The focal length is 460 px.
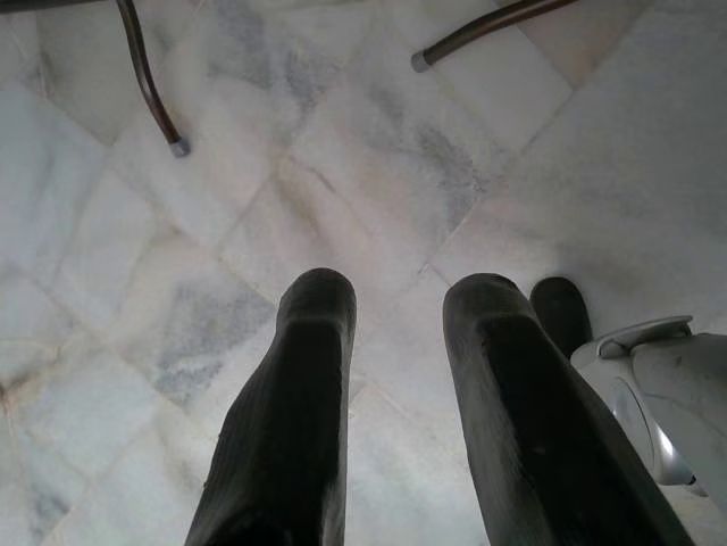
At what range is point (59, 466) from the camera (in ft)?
2.699

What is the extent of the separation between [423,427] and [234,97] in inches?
22.01

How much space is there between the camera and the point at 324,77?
673mm

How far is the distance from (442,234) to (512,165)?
0.420 ft

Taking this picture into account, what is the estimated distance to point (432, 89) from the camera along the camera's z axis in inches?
25.05

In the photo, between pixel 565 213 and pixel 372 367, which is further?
pixel 372 367

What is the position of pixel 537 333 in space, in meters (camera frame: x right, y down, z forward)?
(0.035, 0.013, 0.097)

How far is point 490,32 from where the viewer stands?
0.555 m

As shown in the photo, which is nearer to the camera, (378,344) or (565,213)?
(565,213)

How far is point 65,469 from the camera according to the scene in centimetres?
82.0

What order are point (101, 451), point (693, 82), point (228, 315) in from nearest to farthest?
point (693, 82) < point (228, 315) < point (101, 451)

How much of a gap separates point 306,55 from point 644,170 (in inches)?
19.01

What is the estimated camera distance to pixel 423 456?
660mm

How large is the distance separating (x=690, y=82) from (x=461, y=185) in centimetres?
29.6

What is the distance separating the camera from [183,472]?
0.755 meters

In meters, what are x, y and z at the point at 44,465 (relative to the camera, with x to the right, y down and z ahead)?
(-0.573, 0.343, 0.831)

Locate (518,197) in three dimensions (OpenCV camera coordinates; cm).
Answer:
(19.8, -9.9, 61.3)

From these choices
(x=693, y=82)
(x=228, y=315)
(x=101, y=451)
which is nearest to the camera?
(x=693, y=82)

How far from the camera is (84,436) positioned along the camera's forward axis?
0.805 m

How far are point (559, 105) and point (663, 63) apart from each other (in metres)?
0.128

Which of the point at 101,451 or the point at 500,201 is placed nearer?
the point at 500,201

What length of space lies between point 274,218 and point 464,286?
0.595m

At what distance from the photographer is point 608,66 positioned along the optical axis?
23.09 inches
